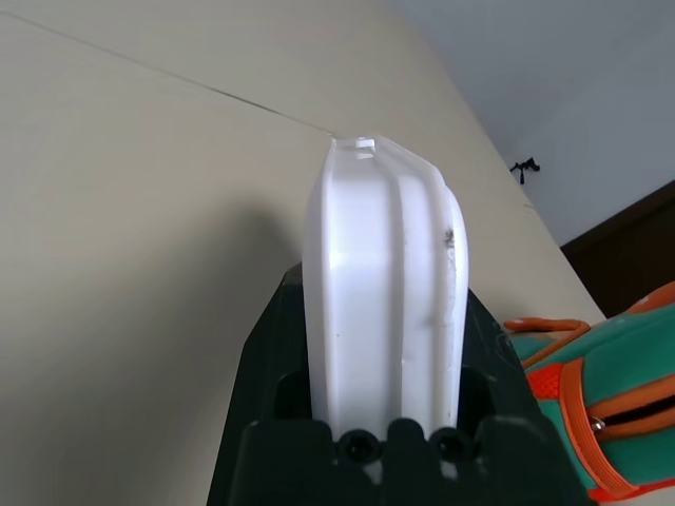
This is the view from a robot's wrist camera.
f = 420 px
Question: How far does point (345,286) sit from point (351,231) in inches?
Answer: 0.4 in

Question: If I'm looking through this camera, how far away is point (513,405) in inches?
Answer: 2.7 in

Question: Tell me if point (339,393) is nearer to the camera than 1.9 in. True or false?
Answer: false

